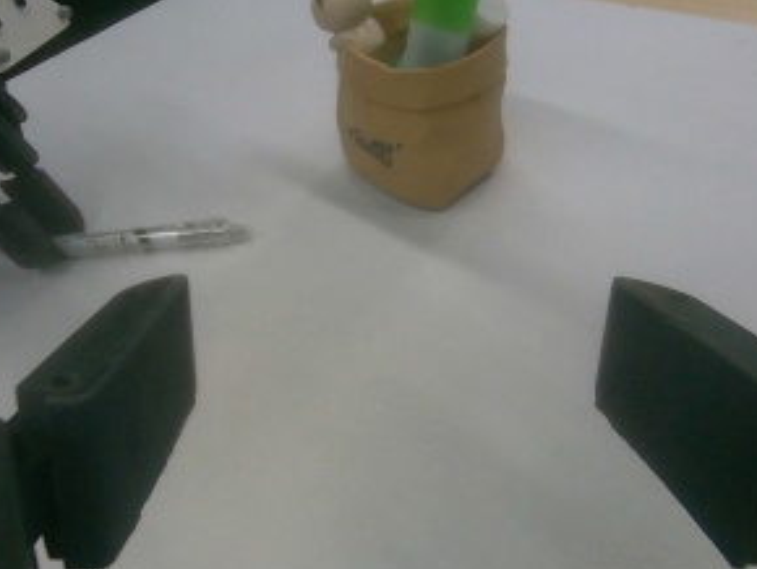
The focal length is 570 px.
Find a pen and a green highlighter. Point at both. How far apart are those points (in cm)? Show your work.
Pen: at (207, 233), depth ≈ 29.1 cm
Green highlighter: at (432, 50), depth ≈ 22.8 cm
Difference in the image plane ≈ 12.6 cm
Depth difference = 29.1 - 22.8 = 6.3 cm
Straight-line distance = √(difference in the image plane² + depth difference²) = √(12.6² + 6.3²) = 14.1 cm
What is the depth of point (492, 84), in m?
0.245
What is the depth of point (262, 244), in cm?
28.7
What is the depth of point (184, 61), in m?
0.444
